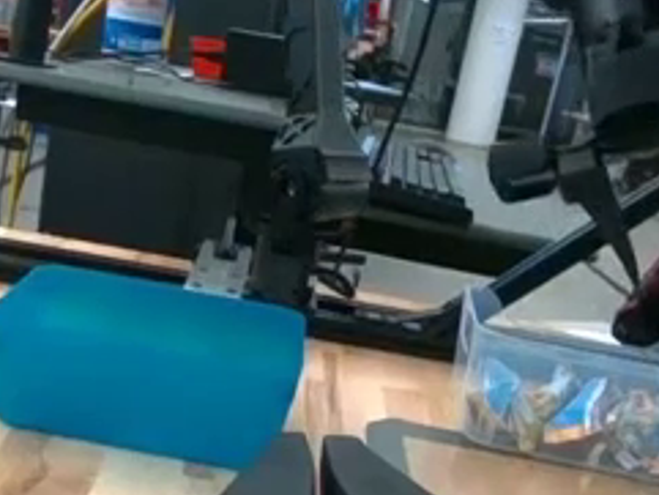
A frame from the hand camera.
3D distance between the spot at pixel x=649, y=310 and the spot at pixel x=110, y=370 (centimetres):
63
depth reading for the spot at pixel x=110, y=370 (centimetres):
52
the spot at pixel x=154, y=209 range from camera (centimetres):
187
true distance the spot at pixel x=649, y=376 to the spot at pixel x=154, y=209 (centimetres):
135
distance from camera to the spot at pixel x=633, y=310 (centimetres):
94
3D distance between the spot at pixel x=277, y=430 and the spot at pixel x=293, y=53 (centimetres):
34
the spot at pixel x=293, y=53 distance to camera (centimetres):
74
the spot at pixel x=649, y=376 depth estimate (centimetres):
68
